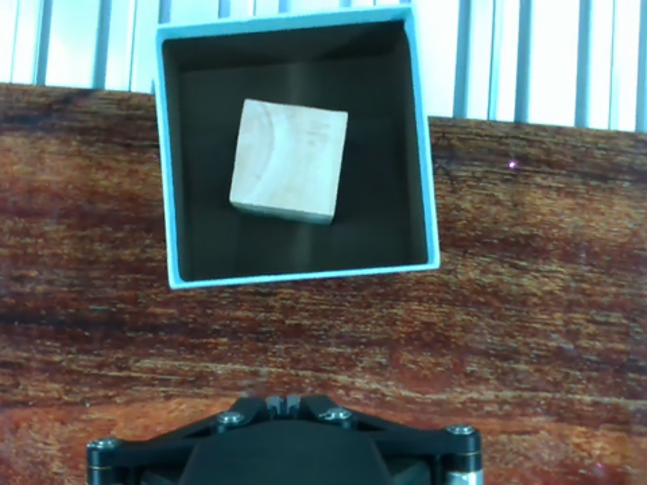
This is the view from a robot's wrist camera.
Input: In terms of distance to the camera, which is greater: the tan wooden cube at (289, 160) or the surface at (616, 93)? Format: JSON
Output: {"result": "surface at (616, 93)"}
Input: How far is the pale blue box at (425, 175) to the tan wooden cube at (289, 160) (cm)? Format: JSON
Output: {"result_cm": 7.7}
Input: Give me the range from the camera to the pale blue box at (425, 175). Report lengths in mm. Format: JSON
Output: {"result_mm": 345}
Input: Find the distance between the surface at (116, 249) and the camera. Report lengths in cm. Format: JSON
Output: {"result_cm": 39.6}
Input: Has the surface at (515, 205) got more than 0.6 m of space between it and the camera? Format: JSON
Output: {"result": false}
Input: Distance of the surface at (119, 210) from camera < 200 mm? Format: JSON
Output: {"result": false}
